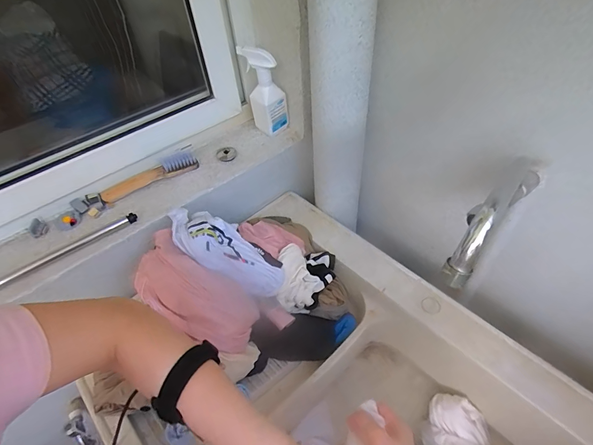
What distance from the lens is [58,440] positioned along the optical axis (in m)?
0.69

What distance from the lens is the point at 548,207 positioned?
1.738 ft

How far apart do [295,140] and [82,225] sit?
1.581 feet

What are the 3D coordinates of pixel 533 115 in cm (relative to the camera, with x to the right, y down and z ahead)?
(35.0, -15.7, 50.6)

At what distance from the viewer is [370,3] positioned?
0.50m

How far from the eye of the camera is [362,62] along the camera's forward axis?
56.4 cm

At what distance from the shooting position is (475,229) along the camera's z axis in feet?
0.95

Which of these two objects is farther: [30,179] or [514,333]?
[514,333]

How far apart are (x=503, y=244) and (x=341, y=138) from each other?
0.35 meters

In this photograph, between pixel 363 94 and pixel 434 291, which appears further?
pixel 434 291

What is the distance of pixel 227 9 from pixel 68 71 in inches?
55.19

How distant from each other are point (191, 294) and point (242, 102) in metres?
0.48

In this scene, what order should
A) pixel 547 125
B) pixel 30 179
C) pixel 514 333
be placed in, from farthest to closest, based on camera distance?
pixel 514 333 → pixel 30 179 → pixel 547 125

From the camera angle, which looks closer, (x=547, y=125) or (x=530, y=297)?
(x=547, y=125)

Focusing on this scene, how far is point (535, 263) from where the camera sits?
599 mm

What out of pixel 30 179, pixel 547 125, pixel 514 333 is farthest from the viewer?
pixel 514 333

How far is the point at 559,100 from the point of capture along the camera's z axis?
1.549 ft

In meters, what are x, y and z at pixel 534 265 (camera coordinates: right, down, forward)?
(0.418, 0.075, 0.603)

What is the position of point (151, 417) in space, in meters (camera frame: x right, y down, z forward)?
(-0.243, 0.327, 0.576)

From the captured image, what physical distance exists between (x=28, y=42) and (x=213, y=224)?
85.67 inches

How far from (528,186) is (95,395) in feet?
2.37

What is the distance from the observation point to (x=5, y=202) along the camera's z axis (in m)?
0.59

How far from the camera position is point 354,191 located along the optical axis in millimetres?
789
